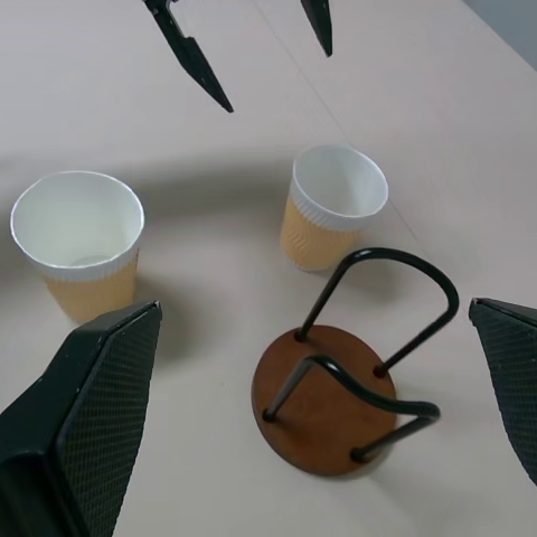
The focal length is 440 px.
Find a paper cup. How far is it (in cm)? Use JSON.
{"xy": [77, 220], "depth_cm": 29.5}
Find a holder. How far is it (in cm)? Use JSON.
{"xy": [328, 431], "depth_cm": 30.3}
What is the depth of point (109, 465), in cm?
7.1
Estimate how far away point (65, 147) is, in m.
0.391
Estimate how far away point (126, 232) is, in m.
0.291
